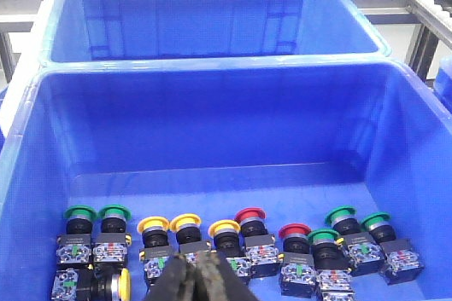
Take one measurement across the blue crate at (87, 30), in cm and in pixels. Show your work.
Physical size ≈ 42.4 cm
Edges: (46, 32), (368, 22)
Size in pixels = sqrt((368 - 46)^2 + (32 - 22)^2) = 322 px
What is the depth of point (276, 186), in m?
0.569
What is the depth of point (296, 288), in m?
0.442
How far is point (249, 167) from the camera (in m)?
0.591
